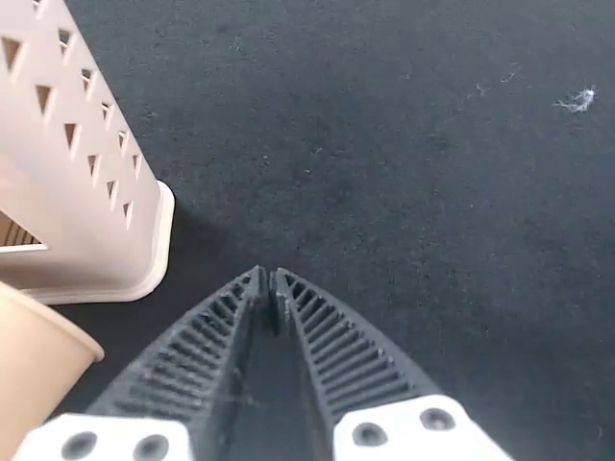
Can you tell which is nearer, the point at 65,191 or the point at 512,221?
the point at 65,191

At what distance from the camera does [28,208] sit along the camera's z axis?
0.475ft

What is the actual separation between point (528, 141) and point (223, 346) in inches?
8.39

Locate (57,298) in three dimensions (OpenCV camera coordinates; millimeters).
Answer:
(-119, 36, 213)

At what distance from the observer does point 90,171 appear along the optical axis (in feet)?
0.523

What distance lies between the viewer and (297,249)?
22.2 centimetres

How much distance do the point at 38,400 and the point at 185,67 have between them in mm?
216

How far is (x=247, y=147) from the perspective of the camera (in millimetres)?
256

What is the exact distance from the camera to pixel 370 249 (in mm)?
218

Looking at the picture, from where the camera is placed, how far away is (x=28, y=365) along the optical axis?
5.85 inches

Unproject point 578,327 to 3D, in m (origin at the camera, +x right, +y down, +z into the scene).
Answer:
(0.122, 0.046, 0.193)

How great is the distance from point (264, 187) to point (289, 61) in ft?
0.319

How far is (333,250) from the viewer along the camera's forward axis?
22.0 cm

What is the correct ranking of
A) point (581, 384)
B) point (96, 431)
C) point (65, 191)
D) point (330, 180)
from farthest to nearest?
point (330, 180), point (581, 384), point (65, 191), point (96, 431)

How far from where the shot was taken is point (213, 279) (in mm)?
217

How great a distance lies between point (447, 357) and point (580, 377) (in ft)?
0.179

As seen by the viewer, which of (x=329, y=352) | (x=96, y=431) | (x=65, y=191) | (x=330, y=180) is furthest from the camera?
(x=330, y=180)

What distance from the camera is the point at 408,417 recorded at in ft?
0.257

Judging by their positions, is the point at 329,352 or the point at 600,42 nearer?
the point at 329,352

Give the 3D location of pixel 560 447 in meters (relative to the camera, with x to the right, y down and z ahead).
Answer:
(0.102, 0.088, 0.172)

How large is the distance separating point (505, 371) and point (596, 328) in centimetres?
4.6

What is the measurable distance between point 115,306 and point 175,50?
0.592ft
